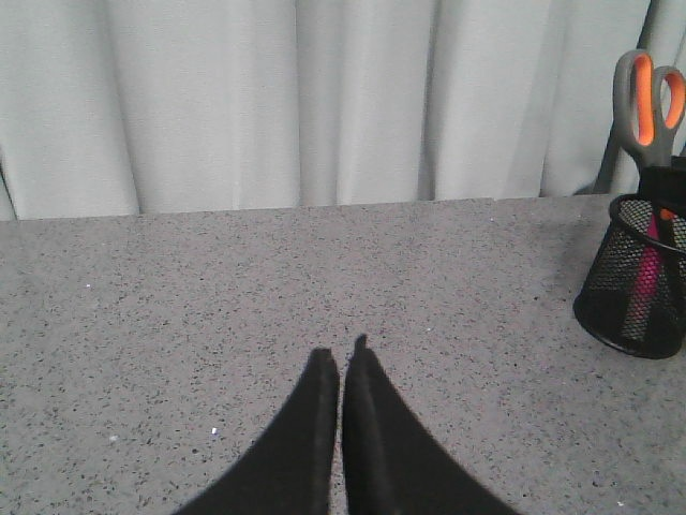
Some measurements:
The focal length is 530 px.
Prompt: closest to cam between the point at (226, 309) and the point at (242, 251)?
Response: the point at (226, 309)

Prompt: Do you think the point at (526, 142) or the point at (476, 460) is closer to the camera?
Response: the point at (476, 460)

Prompt: What's the front-to-back distance from the point at (363, 439) to the point at (427, 147), relative to the camera?
Response: ~19.5 inches

Prompt: Depth estimate for the point at (620, 318), please.
Response: ~15.9 inches

Prompt: For the log: distance between the point at (526, 142) and the point at (226, 309)?
Response: ~14.1 inches

Prompt: Distance, the point at (427, 147) to the point at (476, 460)?
Response: ~13.6 inches

